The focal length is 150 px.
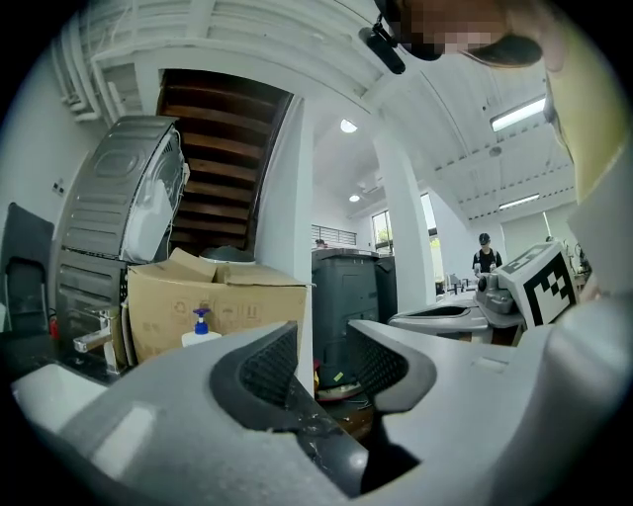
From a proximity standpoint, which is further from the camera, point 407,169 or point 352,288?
point 407,169

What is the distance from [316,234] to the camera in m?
6.099

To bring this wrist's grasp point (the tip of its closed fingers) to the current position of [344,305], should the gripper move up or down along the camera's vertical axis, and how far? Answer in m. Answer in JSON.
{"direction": "down", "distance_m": 0.295}

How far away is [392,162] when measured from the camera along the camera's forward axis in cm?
118.2

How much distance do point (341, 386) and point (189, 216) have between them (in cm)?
242.8

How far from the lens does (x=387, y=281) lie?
1.308 m

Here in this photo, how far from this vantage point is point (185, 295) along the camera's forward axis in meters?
0.277

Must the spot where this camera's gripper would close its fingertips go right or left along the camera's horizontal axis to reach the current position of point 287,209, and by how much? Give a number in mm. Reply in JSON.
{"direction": "left", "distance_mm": 203}

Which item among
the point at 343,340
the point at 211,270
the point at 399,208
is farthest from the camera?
the point at 399,208

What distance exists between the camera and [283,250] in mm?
852

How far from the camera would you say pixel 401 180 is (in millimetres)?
1109

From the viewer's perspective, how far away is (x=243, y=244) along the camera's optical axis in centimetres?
212.7

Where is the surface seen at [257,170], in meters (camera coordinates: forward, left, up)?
(1.500, 0.696, 0.907)

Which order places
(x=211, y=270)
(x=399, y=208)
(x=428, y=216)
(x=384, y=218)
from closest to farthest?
(x=211, y=270) < (x=399, y=208) < (x=428, y=216) < (x=384, y=218)

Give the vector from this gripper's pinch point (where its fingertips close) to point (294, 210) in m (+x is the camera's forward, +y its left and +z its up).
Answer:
(0.647, 0.139, 0.265)

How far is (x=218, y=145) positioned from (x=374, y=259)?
1.834 m

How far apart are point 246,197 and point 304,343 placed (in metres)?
1.701

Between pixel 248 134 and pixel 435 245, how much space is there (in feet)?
21.431

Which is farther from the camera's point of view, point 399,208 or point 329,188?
point 329,188

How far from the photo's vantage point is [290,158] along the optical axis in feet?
3.251

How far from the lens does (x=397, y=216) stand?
1.142 m

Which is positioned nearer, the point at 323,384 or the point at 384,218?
the point at 323,384

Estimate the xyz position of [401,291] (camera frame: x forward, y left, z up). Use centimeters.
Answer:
(105.8, -63.5, -31.6)

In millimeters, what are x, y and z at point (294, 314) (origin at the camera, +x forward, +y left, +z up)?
(420, 75, -191)

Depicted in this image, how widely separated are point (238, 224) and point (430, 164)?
123.40 inches

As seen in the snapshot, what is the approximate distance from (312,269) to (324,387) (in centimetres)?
78.2

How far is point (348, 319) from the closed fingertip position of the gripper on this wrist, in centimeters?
88.7
